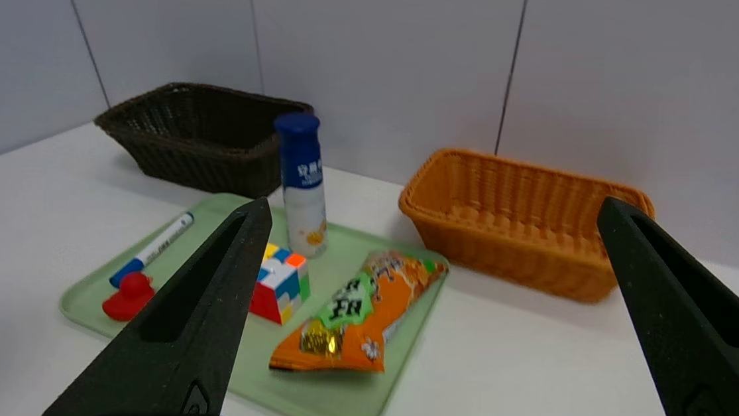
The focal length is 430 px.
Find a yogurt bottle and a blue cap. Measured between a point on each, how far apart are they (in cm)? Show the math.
Yogurt bottle: at (296, 125), depth ~ 44.5 cm
Blue cap: at (134, 265), depth ~ 47.0 cm
Offset across the image ~ 23.5 cm
Depth offset = 47.0 - 44.5 = 2.5 cm
Total distance = sqrt(offset across the image**2 + depth offset**2) = sqrt(23.5**2 + 2.5**2) = 23.6 cm
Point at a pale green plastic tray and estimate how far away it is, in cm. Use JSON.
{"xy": [335, 400], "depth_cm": 38.9}
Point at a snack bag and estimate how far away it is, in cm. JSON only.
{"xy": [341, 338], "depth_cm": 37.2}
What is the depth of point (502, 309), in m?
0.497
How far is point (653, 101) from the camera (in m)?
0.507
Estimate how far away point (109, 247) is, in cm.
53.9
